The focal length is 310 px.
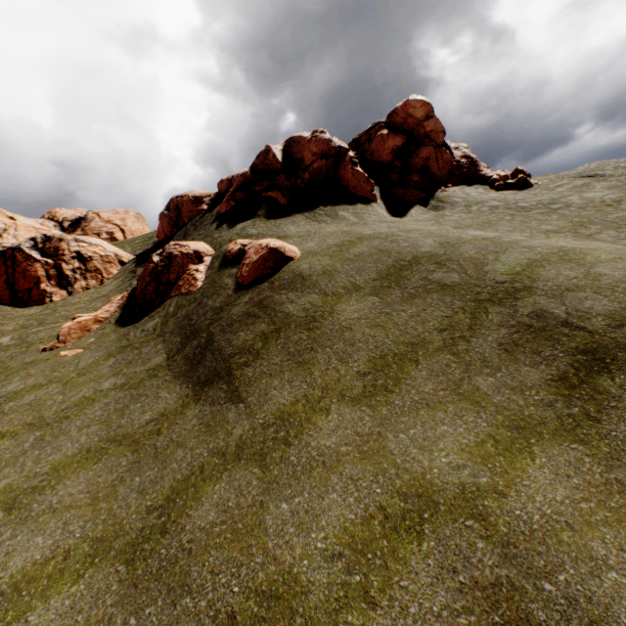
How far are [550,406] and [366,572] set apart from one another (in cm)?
555

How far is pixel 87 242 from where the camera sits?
27984mm

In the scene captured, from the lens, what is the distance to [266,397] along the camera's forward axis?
880 cm

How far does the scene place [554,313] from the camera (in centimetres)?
909

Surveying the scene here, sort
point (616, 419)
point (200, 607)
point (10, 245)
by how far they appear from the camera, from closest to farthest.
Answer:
point (200, 607) → point (616, 419) → point (10, 245)

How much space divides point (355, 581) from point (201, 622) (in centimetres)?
256

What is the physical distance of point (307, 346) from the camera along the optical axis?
10.0 metres

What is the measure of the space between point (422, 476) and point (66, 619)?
7.07 m

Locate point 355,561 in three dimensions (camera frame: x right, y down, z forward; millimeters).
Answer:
(726, 4247, 5340)

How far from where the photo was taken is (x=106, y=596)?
5.86 metres

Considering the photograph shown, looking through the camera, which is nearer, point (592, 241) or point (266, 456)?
point (266, 456)

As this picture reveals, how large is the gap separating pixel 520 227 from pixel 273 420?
56.1 ft

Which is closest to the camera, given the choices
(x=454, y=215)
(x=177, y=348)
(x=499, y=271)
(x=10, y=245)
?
(x=499, y=271)

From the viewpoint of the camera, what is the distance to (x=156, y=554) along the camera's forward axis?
6215 mm

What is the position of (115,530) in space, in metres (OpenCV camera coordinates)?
(-4.35, 4.80, 6.91)

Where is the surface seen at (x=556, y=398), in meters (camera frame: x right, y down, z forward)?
(5.77, 2.03, 7.43)

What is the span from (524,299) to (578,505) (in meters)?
6.11

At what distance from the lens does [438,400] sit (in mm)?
7969

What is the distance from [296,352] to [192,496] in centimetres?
462

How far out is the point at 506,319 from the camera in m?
9.60

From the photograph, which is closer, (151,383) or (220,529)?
(220,529)

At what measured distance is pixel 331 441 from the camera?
735 cm

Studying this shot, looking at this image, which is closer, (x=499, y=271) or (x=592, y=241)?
(x=499, y=271)
